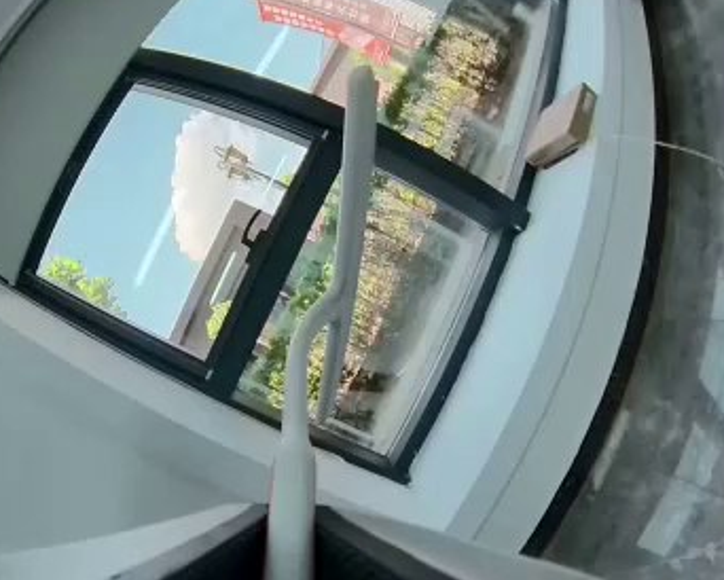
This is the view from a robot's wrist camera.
The distance from point column 490, row 464 to the cardboard box at column 559, row 125 is 950 mm.
The camera sees the cardboard box at column 559, row 125 at a depth of 884 mm.
From the lens, point column 447, row 206 is about 1044 mm away.
The distance between the lens and point column 490, row 464 is 635 mm.
The distance between the lens and point column 568, row 301 is 713 mm.
Looking through the camera, point column 117, row 341 is about 707 mm away.
Of point column 540, row 94 and point column 564, row 382, the lower depth value goes to point column 564, row 382.
The range from the camera to point column 515, row 504 is 642 mm.
